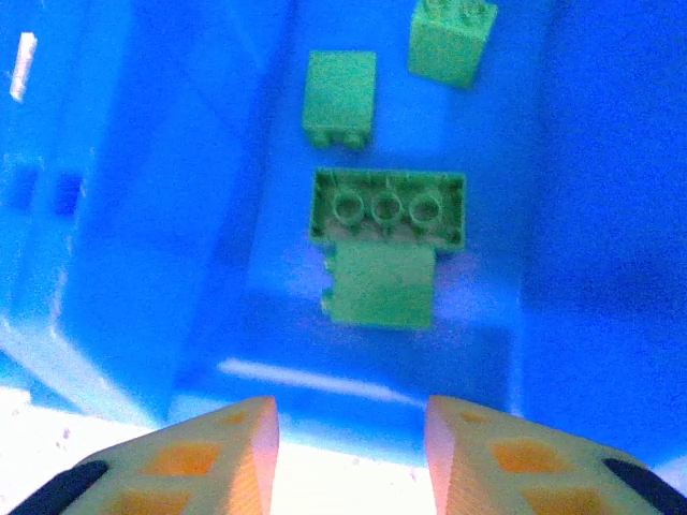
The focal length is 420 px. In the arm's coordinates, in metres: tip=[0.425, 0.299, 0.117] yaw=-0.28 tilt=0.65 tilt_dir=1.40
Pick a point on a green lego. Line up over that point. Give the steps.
Green lego: pixel (339, 86)
Where the gripper would land: (369, 378)
Offset right in the image ≈ -0.010 m
Offset up in the image ≈ 0.130 m
Image right, in the arm's axes = (cos(yaw), sin(yaw)) = (cos(-0.28), sin(-0.28)) = (0.961, -0.276)
Image up, in the arm's axes = (-sin(yaw), cos(yaw)) = (0.276, 0.961)
Move = offset right × image right + offset up × image up = -0.010 × (0.961, -0.276) + 0.130 × (0.276, 0.961) = (0.026, 0.128) m
New position = tip + move = (0.425, 0.299) + (0.026, 0.128) = (0.451, 0.427) m
Length of the move = √(0.026² + 0.128²) = 0.131 m
Lined up before the move (within 0.02 m)? 0.131 ≥ 0.02, so no
